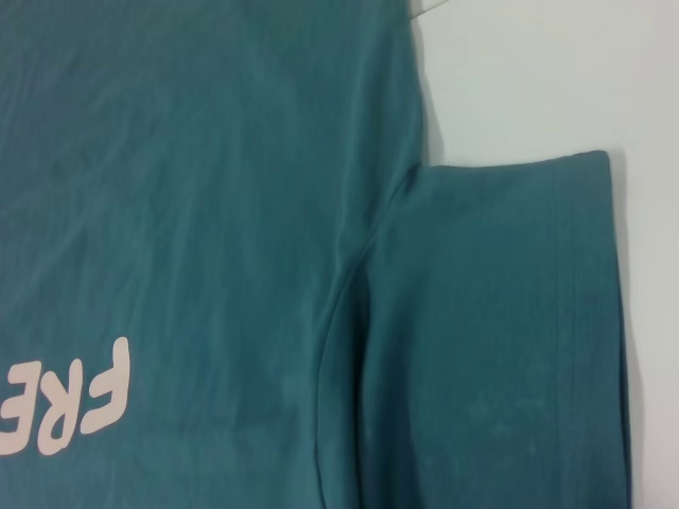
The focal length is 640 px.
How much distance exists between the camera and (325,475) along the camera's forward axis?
249 mm

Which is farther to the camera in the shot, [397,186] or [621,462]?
[397,186]

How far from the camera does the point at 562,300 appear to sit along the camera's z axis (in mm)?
231

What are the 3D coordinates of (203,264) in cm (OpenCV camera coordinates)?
(-7.5, 0.4, 33.9)

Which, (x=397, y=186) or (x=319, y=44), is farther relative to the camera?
(x=319, y=44)

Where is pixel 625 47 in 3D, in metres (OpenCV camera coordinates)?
(0.113, -0.085, 0.262)

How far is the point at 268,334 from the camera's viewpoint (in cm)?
29.5

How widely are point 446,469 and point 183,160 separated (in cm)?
24.5

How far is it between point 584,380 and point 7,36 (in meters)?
0.620

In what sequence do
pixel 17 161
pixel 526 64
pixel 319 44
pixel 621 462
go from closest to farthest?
pixel 621 462, pixel 526 64, pixel 319 44, pixel 17 161

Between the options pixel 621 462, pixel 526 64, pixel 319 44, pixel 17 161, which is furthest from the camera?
pixel 17 161

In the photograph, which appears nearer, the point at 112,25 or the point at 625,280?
the point at 625,280

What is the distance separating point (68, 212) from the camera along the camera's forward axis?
1.413 feet

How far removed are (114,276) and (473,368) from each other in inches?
9.04

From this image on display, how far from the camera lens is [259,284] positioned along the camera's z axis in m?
0.311

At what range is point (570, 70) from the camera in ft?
0.889

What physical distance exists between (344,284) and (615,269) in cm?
11.0

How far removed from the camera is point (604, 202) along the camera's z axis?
0.780 feet

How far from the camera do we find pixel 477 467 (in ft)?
0.743

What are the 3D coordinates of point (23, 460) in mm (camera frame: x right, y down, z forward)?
(-174, 110, 351)

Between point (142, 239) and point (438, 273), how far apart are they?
19.4cm

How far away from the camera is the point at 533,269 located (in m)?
0.241

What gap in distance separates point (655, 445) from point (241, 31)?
13.12 inches
